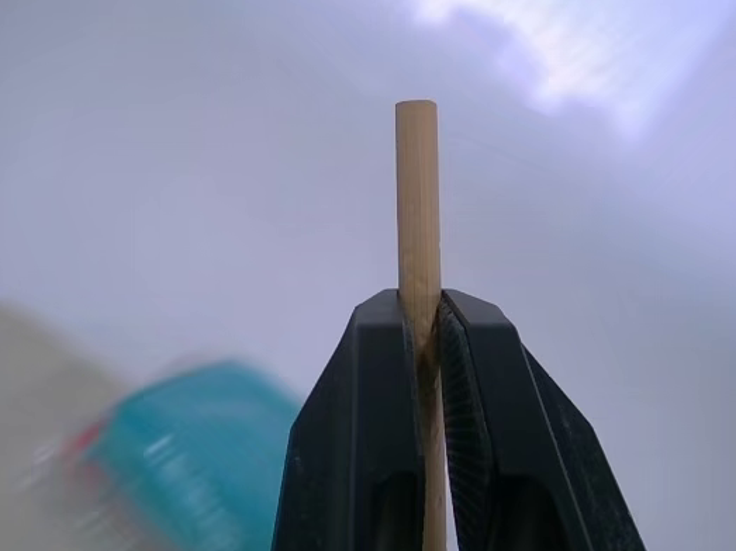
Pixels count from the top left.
the wooden chopstick camera depth = 10 cm
pixel (284, 491) z-depth = 6 cm
nearer to lens (pixel (560, 409) / pixel (428, 135)) = pixel (560, 409)
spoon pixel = not in this picture
